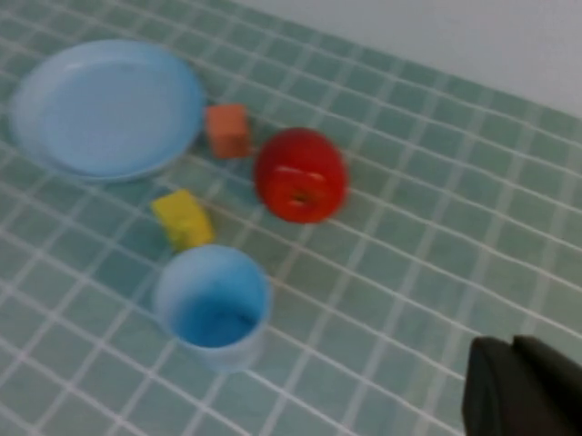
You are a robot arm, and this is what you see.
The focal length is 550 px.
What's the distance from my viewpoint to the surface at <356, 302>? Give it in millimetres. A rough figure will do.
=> Looks like 450 mm.
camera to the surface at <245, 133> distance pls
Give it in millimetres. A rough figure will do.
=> 502 mm or so.
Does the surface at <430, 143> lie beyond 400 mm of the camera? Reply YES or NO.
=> YES.
